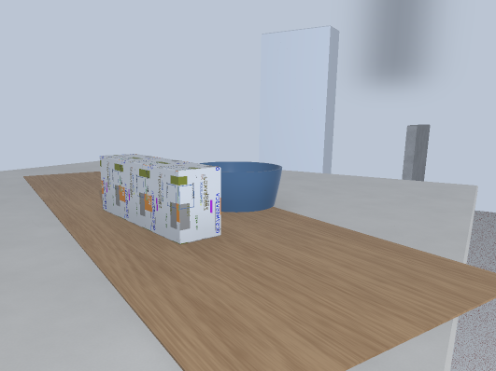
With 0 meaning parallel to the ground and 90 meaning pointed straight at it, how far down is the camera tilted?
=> around 9°
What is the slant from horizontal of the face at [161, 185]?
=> around 90°
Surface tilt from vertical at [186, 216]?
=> around 0°
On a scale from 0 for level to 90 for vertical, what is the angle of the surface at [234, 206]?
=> around 78°
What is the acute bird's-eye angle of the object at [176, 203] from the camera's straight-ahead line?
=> around 42°
